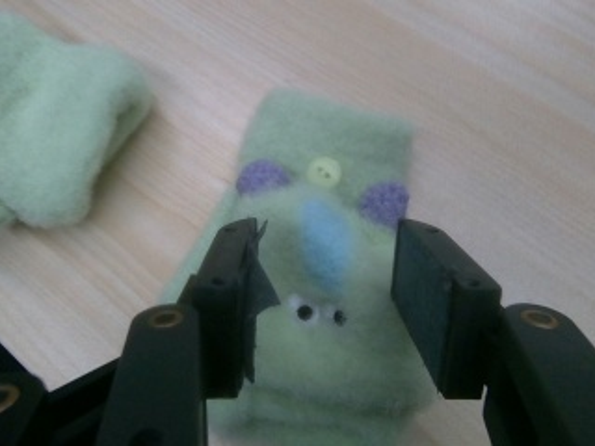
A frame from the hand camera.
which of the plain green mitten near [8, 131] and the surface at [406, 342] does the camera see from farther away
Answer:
The plain green mitten near [8, 131].
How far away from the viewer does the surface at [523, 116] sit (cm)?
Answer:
15.1 centimeters.
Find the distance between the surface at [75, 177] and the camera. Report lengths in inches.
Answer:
5.3 inches.
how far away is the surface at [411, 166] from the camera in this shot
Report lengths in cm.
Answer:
14.8 centimeters.
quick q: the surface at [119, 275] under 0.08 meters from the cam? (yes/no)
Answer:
No.
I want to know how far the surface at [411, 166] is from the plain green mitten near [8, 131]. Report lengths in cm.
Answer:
14.4 centimeters.
